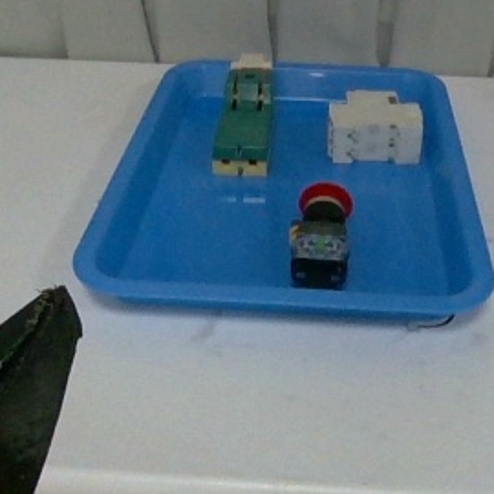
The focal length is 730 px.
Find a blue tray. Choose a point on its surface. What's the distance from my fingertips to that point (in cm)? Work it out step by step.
Where the fingertips would meet: pixel (358, 298), depth ≈ 10.2 cm
Blue tray: pixel (182, 235), depth ≈ 53.0 cm
Ahead = object depth - fingertip depth = 53.0 - 10.2 = 42.8 cm
Right of the fingertips ≈ -9.0 cm
Down from the fingertips ≈ 4.4 cm
Total distance = √(ahead² + right² + down²) = √(42.8² + (-9.0)² + 4.4²) = 44.0 cm
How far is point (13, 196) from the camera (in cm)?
56.6
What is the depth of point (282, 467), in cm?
37.1
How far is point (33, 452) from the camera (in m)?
0.088
